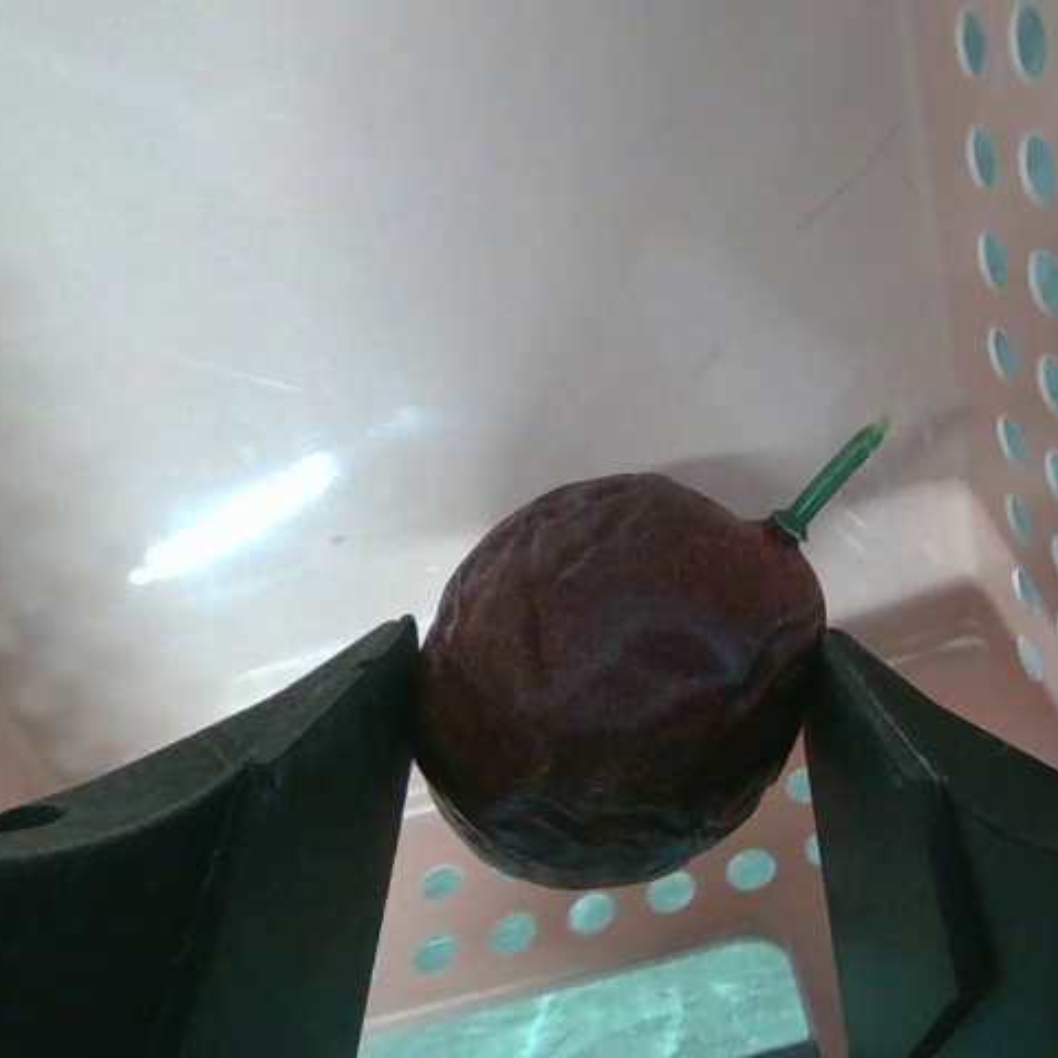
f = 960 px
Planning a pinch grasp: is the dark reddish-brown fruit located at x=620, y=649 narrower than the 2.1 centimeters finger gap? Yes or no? no
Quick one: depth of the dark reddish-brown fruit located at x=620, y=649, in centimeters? 11.5
